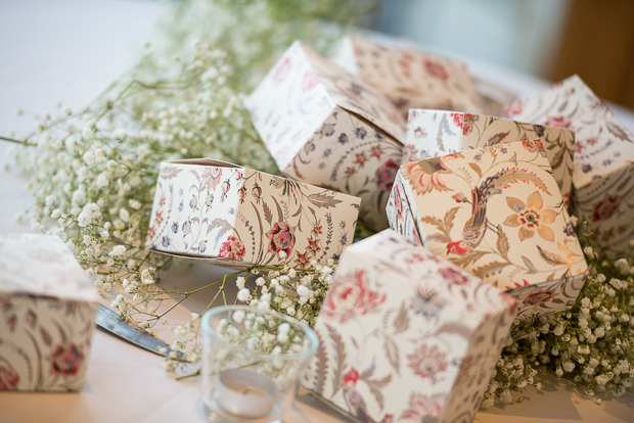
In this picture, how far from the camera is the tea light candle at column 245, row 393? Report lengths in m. 0.462 m
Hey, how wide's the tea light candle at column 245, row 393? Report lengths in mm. 36 mm
